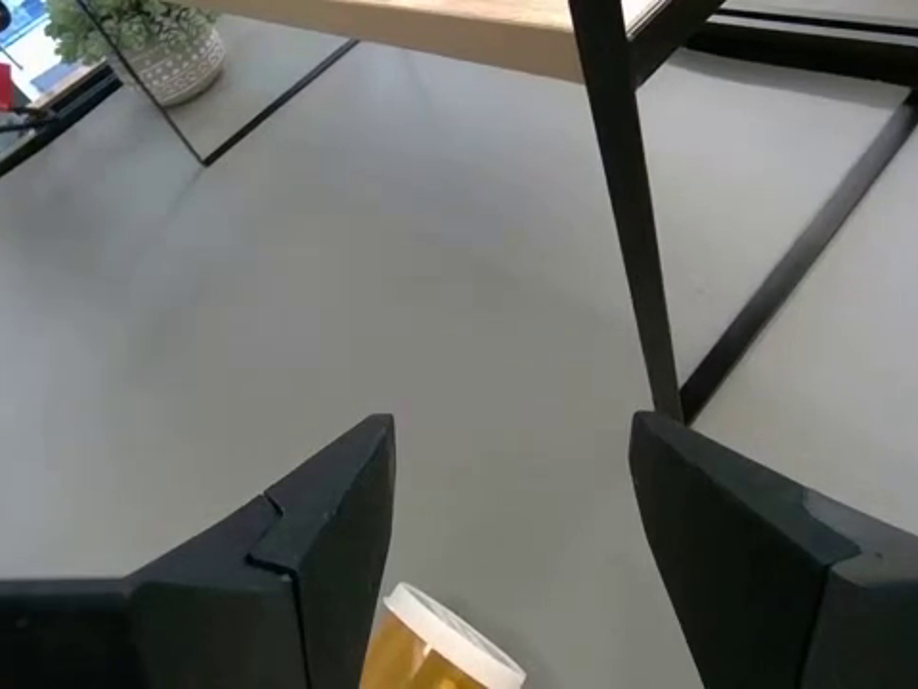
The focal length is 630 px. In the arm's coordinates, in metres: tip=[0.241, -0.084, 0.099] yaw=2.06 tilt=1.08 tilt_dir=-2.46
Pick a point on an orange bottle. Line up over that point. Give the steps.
Orange bottle: pixel (437, 647)
Going straight down, the gripper lands at: (630, 625)
Offset right in the picture ≈ -0.049 m
Offset up in the picture ≈ -0.011 m
Picture right, in the arm's axes = (cos(yaw), sin(yaw)) = (cos(2.06), sin(2.06)) = (-0.470, 0.883)
Picture up, in the arm's axes = (-sin(yaw), cos(yaw)) = (-0.883, -0.470)
Move = offset right * picture right + offset up * picture up = -0.049 * (-0.470, 0.883) + (-0.011) * (-0.883, -0.470) = (0.033, -0.038) m
Target = tip + move = (0.241, -0.084) + (0.033, -0.038) = (0.274, -0.122) m
Distance to move = sqrt(0.033^2 + (-0.038)^2) = 0.050 m
Lined up before moving (within 0.02 m)? 0.050 >= 0.02, so no
